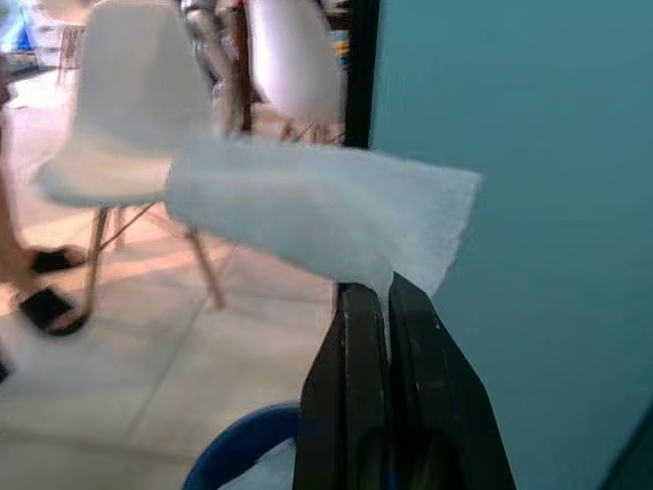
As far as I can tell, the tissue seen at (313, 208) is 12 cm from the camera.
As far as I can tell, the spot at (215, 452) is 64 cm from the camera.
As far as I can tell, the spot at (132, 404) is 104 cm from the camera.
As far as I can tell, the spot at (105, 219) is 120 cm from the camera.
As far as I can tell, the spot at (540, 117) is 42 cm from the camera.
As far as I can tell, the spot at (20, 286) is 127 cm from the camera.
From the lens, the spot at (464, 86) is about 42 cm away.
The spot at (369, 370) has a depth from the camera of 7 cm.
